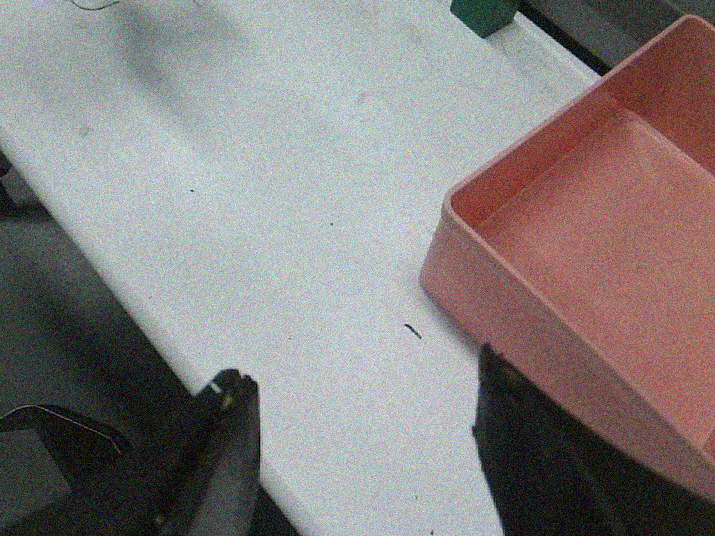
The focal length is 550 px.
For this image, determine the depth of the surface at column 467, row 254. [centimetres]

32.8 cm

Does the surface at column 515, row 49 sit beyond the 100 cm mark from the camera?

No

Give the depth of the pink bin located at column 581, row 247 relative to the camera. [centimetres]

44.2 cm

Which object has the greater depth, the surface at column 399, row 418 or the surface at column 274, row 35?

The surface at column 274, row 35

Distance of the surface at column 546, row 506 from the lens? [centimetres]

7.8 cm

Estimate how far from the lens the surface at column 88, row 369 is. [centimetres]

103.9 cm

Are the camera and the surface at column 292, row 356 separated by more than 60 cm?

No

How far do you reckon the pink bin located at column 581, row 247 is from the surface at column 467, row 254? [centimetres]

16.1 cm

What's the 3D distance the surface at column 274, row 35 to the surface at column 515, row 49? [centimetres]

23.7 cm

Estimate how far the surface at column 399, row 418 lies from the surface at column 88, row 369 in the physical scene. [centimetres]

86.7 cm

